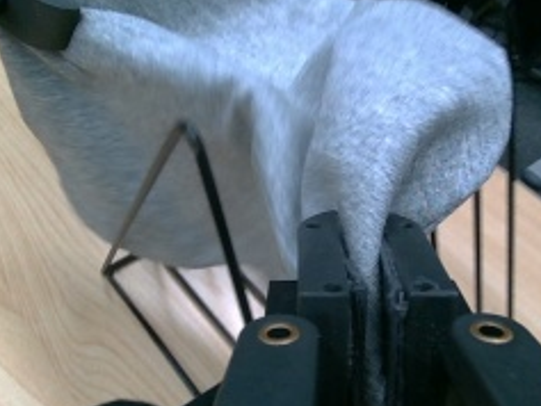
Determine whether the spot at pixel (51, 85) is positioned at a distance of less than 10 cm from the camera. True or false?
False
Compute the norm of the vector from the spot at pixel (430, 195) to the spot at pixel (526, 265). Give it in centimeters. Reply in plain English.
The estimated distance from the spot at pixel (526, 265) to the spot at pixel (430, 195) is 25.6 cm.
Distance of the spot at pixel (99, 1) from the lens? Give it in centimeters. Reply in plain English.
Seen from the camera, the spot at pixel (99, 1) lies at a depth of 16.9 cm.
At what distance from the camera does the spot at pixel (288, 46) appear? Give it in centimeters. Reply in plain English.
The distance between the lens and the spot at pixel (288, 46) is 18.2 cm.
Depth to the spot at pixel (316, 236), please. Give it in centimeters. Reply in plain English.
In this image, the depth of the spot at pixel (316, 236) is roughly 9.5 cm.
